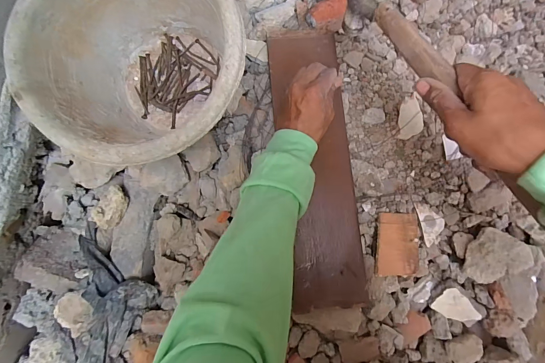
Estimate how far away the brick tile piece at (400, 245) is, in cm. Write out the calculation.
Opposite edges: (397, 213), (397, 276)
Physical size ≈ 9.4 cm
Apparent size = 276 - 213 = 63 px
Focal length ≈ 310 px
Distance = focal length * physical size / apparent size = 310 * 9.4 / 63 = 46.3 cm
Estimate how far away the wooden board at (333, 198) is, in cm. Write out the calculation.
Opposite edges: (302, 31), (331, 307)
Physical size ≈ 40.5 cm
Apparent size = sqrt((331 - 302)^2 + (307 - 31)^2) = 278 px
Distance = focal length * physical size / apparent size = 310 * 40.5 / 278 = 45.2 cm
